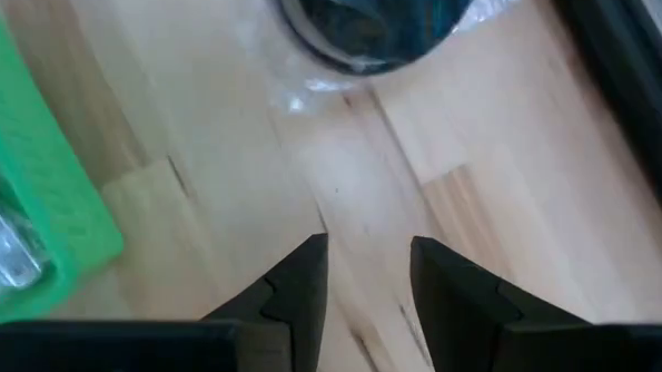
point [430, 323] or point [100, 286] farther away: point [100, 286]
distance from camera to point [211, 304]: 149mm
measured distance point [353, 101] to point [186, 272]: 102mm
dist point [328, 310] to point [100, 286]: 95mm
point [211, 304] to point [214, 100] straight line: 87mm
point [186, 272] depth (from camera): 150mm
